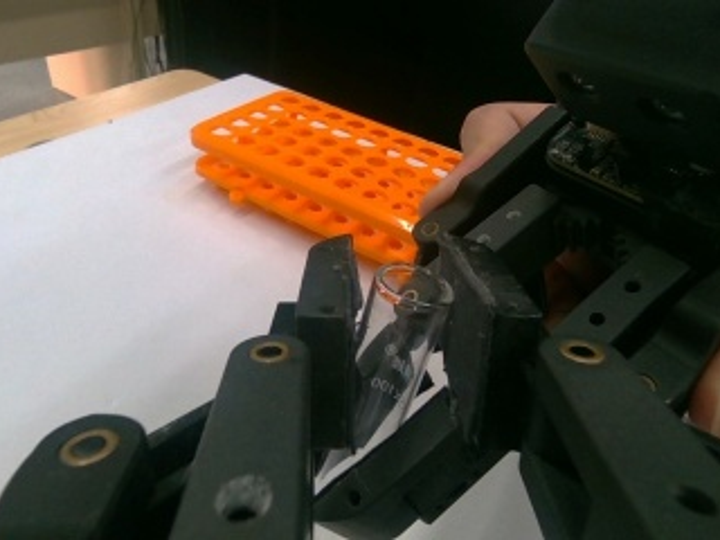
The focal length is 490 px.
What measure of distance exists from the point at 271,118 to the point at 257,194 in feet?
0.25

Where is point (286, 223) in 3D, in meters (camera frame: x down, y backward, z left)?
(-0.035, -0.369, 0.056)

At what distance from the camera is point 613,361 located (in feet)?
0.23

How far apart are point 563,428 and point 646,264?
2.24 inches

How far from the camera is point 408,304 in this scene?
0.280 feet

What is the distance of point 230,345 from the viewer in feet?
0.90

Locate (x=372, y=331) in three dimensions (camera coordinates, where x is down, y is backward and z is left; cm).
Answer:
(1.1, -8.6, -0.2)

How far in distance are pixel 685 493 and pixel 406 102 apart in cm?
118.7

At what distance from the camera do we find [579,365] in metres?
0.07

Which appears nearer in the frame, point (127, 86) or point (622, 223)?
point (622, 223)

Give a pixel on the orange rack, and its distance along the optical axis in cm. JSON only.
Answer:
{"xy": [320, 158], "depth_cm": 35.4}

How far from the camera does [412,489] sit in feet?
0.33

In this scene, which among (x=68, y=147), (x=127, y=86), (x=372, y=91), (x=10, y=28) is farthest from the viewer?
(x=10, y=28)

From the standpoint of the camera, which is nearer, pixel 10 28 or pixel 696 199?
pixel 696 199

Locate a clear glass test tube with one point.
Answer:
(399, 338)

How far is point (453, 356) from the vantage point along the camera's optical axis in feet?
0.29

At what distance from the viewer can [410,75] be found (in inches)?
44.13

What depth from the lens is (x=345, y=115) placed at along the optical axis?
418 millimetres

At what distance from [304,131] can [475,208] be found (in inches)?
11.29
